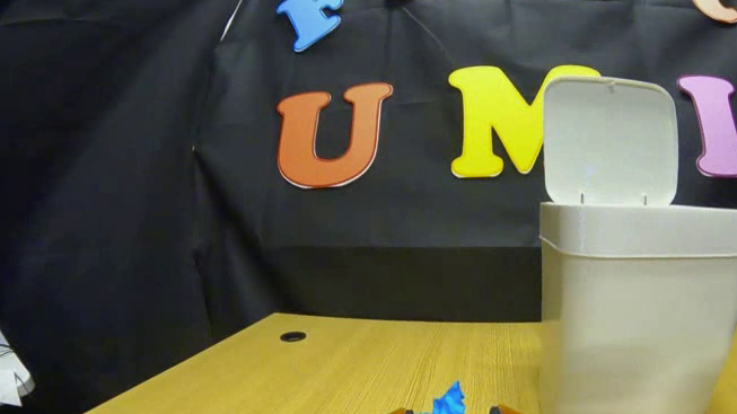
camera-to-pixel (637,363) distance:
20.4 cm
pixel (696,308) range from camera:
18.5 cm
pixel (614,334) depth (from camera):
21.3 cm
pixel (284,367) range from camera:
50.2 cm
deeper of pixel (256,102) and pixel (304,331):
pixel (256,102)
